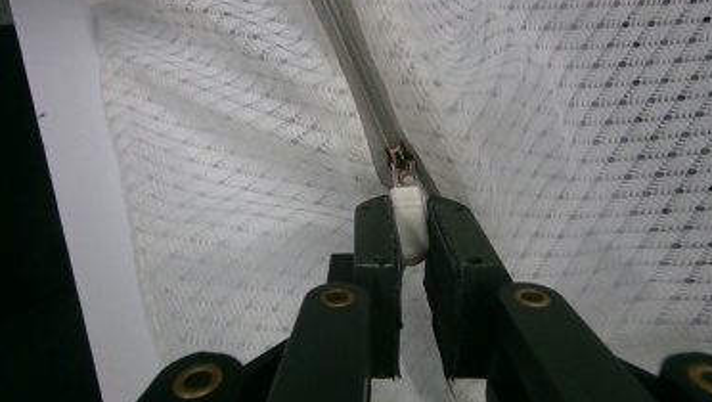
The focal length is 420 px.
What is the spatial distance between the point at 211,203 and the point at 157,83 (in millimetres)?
51

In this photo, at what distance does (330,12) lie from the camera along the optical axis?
0.380ft

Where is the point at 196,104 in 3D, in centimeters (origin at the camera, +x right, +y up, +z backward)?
(-5.6, 3.4, -14.9)

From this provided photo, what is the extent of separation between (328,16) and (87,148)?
0.094 metres

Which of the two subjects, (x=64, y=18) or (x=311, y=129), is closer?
(x=311, y=129)

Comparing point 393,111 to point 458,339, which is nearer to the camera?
point 458,339

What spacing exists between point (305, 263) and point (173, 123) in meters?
0.070

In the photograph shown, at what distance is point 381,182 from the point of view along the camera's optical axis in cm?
10.7

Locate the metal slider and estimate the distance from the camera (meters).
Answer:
(400,165), 0.097 meters

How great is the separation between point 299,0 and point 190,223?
0.268 feet

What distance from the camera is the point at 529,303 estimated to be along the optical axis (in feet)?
0.209

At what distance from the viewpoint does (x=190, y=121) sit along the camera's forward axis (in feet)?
0.488

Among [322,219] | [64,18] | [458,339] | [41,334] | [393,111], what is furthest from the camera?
[41,334]

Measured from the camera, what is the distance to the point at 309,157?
114 mm

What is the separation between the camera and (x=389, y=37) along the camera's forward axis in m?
0.112

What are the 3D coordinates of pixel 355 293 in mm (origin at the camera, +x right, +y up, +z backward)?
(0, -15, -68)

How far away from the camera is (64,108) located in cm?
14.8

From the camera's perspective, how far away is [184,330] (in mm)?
122
